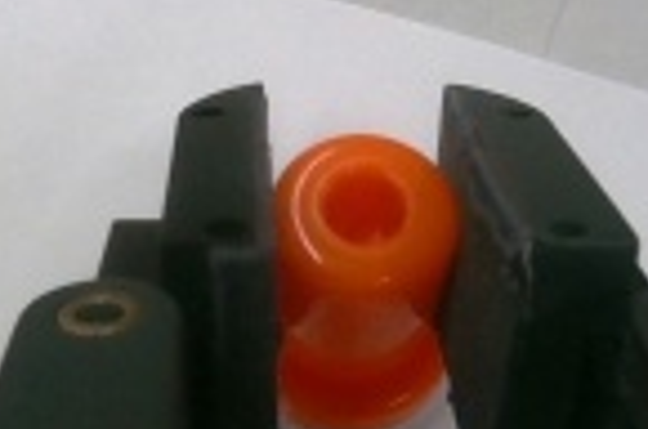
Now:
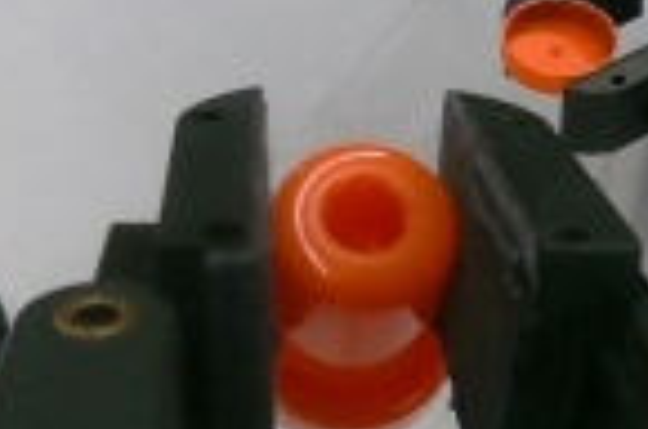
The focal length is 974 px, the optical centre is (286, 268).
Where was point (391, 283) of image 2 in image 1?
moved
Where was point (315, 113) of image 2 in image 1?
out of view
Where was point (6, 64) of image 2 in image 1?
out of view
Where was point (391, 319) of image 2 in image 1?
moved
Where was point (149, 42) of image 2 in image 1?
out of view
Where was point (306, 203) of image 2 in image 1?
moved
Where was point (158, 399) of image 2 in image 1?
on the gripper
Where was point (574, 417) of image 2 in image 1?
on the gripper
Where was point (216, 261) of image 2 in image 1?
on the gripper
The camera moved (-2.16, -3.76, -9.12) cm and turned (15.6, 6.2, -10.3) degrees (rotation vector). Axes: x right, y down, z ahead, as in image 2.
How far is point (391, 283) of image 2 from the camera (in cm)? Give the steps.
Match in image 1: it moved, so can't triangulate
Depth ≈ 9.7 cm
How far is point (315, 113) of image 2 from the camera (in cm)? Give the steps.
Match in image 1: out of view, so can't triangulate
Depth ≈ 32.1 cm
